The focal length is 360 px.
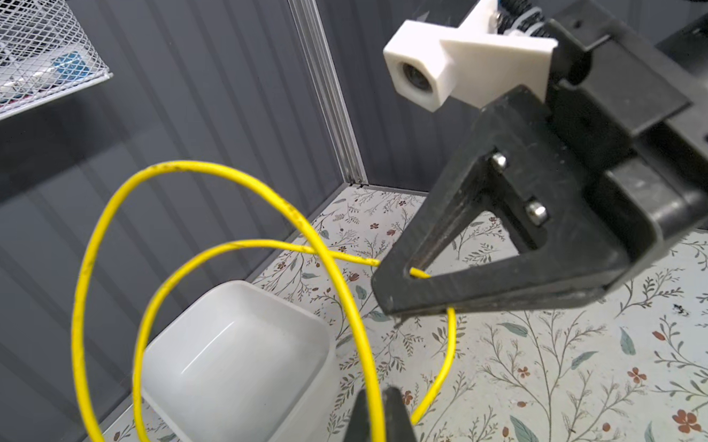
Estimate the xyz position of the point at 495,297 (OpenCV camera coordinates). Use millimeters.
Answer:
(47, 23, 117)

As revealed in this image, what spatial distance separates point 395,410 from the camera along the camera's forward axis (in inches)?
3.37

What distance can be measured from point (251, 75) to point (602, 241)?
0.618m

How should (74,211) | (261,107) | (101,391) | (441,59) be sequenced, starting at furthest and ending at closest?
(261,107)
(101,391)
(74,211)
(441,59)

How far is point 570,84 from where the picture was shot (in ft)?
0.347

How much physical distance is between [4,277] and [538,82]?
0.550 metres

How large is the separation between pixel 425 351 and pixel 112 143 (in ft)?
1.520

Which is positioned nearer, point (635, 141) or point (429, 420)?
point (635, 141)

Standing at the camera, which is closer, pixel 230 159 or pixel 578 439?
pixel 578 439

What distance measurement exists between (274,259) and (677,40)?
2.049ft

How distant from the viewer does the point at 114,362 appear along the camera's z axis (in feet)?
1.729

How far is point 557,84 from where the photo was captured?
111mm

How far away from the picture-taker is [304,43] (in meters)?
0.687

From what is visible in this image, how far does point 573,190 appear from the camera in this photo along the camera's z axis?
10.7 centimetres

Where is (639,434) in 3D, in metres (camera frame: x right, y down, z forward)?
(0.249, 0.174, 0.306)

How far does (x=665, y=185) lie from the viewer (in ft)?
0.270

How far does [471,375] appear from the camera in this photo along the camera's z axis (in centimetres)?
39.3
